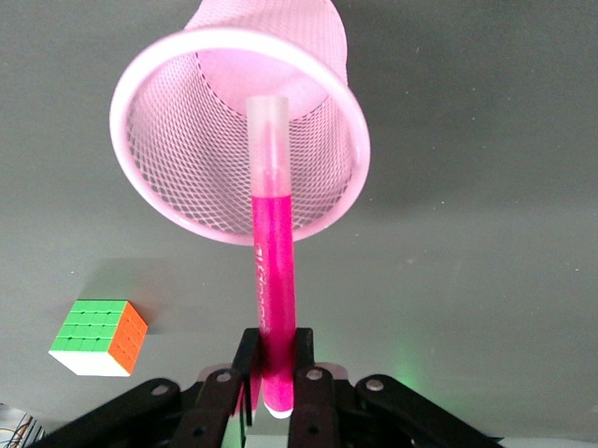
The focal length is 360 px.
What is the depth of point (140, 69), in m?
0.107
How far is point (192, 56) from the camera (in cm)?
18.5
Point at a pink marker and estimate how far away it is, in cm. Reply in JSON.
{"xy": [266, 111], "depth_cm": 12.3}
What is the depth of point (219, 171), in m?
0.178
